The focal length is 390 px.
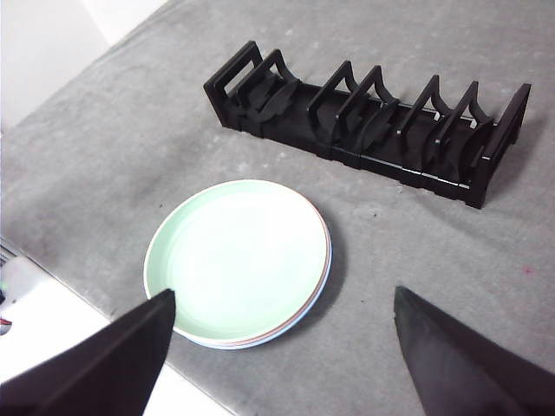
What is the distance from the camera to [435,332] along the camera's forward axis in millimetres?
93

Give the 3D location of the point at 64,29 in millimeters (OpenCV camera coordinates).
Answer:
(-808, -654, 1441)

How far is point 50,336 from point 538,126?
64.0 centimetres

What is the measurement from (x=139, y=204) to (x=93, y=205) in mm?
82

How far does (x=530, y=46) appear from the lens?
22.18 inches

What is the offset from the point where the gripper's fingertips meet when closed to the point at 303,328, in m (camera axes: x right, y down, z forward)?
(0.019, 0.095, 0.274)

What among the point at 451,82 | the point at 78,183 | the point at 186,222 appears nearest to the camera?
the point at 186,222

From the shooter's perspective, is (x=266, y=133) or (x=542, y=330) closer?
(x=542, y=330)

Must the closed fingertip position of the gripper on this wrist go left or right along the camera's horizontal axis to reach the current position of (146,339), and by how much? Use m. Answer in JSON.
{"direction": "left", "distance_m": 0.036}

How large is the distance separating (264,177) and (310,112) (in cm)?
11.3

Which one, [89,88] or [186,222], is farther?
[89,88]

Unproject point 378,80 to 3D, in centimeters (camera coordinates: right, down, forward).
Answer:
(12.2, -16.5, 50.9)

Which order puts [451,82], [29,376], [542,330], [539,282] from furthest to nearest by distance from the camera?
[451,82], [539,282], [542,330], [29,376]

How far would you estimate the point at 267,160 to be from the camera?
22.03 inches

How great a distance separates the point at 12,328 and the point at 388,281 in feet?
1.525

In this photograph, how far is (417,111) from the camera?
1.450 ft

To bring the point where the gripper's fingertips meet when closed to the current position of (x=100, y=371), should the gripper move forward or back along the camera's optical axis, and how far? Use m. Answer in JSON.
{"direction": "back", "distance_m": 0.042}

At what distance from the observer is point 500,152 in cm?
43.9

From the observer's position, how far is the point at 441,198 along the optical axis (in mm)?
448

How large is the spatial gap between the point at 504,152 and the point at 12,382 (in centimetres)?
50.8

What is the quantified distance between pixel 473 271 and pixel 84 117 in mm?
728

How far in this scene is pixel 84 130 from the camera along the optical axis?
0.738 meters

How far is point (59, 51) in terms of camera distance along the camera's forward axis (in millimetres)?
1454

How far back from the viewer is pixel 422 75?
1.913 ft

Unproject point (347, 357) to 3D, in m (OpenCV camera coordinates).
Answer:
(0.059, 0.142, 0.370)

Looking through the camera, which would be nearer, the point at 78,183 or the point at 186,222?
the point at 186,222

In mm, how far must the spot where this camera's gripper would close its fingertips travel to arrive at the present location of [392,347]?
280
